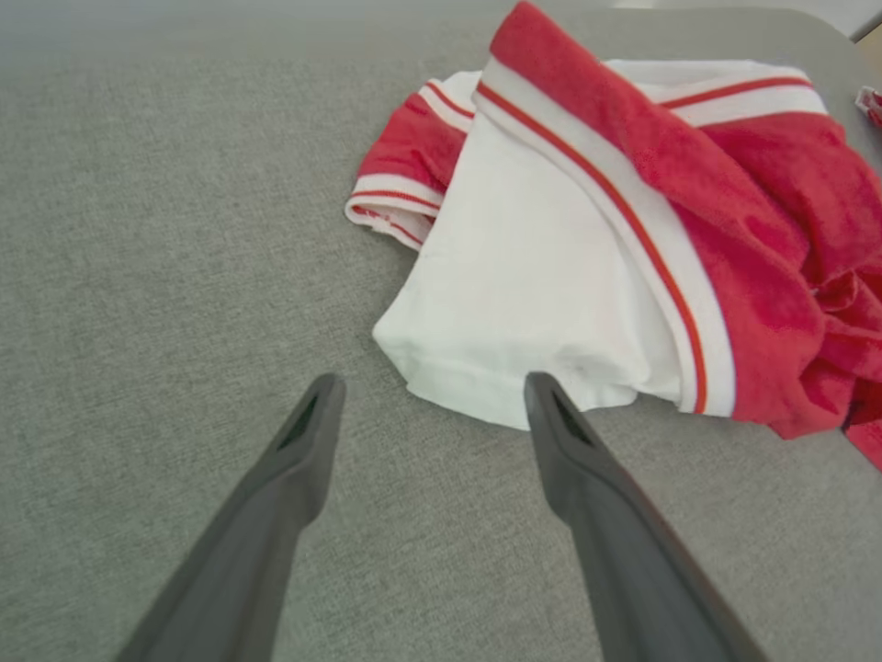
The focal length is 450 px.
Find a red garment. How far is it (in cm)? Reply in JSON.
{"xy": [838, 338], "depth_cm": 16.9}
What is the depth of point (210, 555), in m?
0.062
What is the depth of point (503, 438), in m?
0.163
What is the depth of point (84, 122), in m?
0.165
